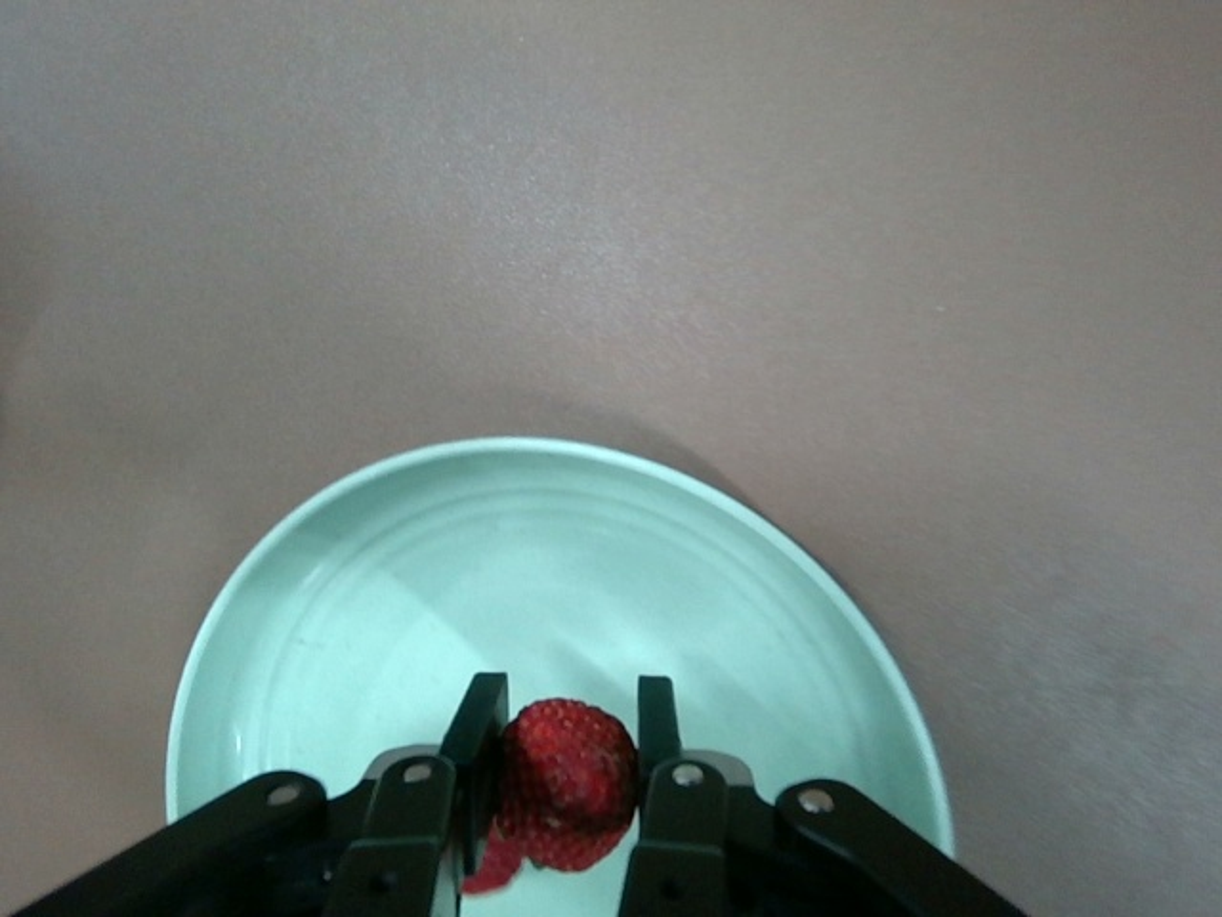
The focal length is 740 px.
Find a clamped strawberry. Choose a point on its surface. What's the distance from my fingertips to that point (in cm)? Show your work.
Where the fingertips would meet: at (570, 746), depth ≈ 16.4 cm
Clamped strawberry: at (566, 767), depth ≈ 13.8 cm
Ahead = object depth − fingertip depth = 13.8 − 16.4 = -2.6 cm
Right of the fingertips ≈ 0.1 cm
Down from the fingertips ≈ -0.6 cm
Total distance = √(ahead² + right² + down²) = √((-2.6)² + 0.1² + (-0.6)²) = 2.7 cm
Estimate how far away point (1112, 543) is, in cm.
17.8
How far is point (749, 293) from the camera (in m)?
0.188
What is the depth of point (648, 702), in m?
0.147
